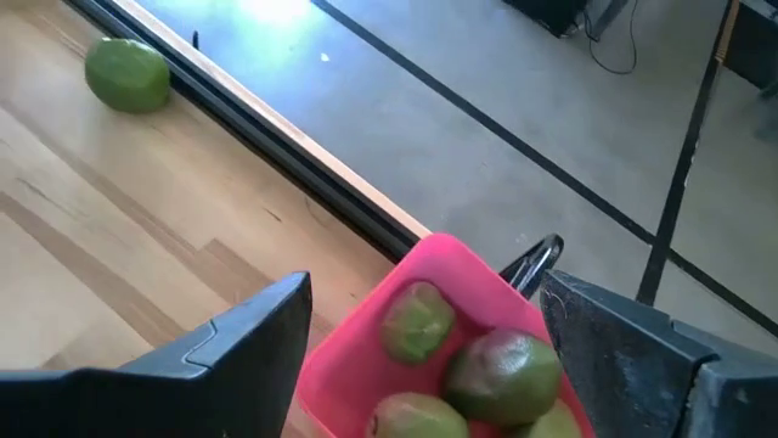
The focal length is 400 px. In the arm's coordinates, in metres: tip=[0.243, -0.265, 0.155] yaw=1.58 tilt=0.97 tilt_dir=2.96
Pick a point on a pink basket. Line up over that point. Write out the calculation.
Pink basket: at (401, 274)
Going straight down, the gripper lands at: (344, 387)
Error right in the picture ≈ 0.023 m
Error up in the picture ≈ 0.057 m
Picture right, in the arm's axes = (cos(yaw), sin(yaw)) = (cos(1.58), sin(1.58)) = (-0.009, 1.000)
Picture up, in the arm's axes = (-sin(yaw), cos(yaw)) = (-1.000, -0.009)
Move = error right × picture right + error up × picture up = 0.023 × (-0.009, 1.000) + 0.057 × (-1.000, -0.009) = (-0.057, 0.022) m
New position = tip + move = (0.243, -0.265) + (-0.057, 0.022) = (0.186, -0.243) m
Length of the move = √((-0.057)² + 0.022²) = 0.061 m
Already lined up (within 0.02 m)? 0.061 ≥ 0.02, so no
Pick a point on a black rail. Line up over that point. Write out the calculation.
Black rail: at (292, 153)
Going straight down, the gripper lands at: (344, 387)
Error right in the picture ≈ -0.055 m
Error up in the picture ≈ 0.162 m
Picture right, in the arm's axes = (cos(yaw), sin(yaw)) = (cos(1.58), sin(1.58)) = (-0.009, 1.000)
Picture up, in the arm's axes = (-sin(yaw), cos(yaw)) = (-1.000, -0.009)
Move = error right × picture right + error up × picture up = -0.055 × (-0.009, 1.000) + 0.162 × (-1.000, -0.009) = (-0.162, -0.056) m
New position = tip + move = (0.243, -0.265) + (-0.162, -0.056) = (0.081, -0.321) m
Length of the move = √((-0.162)² + (-0.056)²) = 0.171 m
Already lined up (within 0.02 m)? 0.171 ≥ 0.02, so no
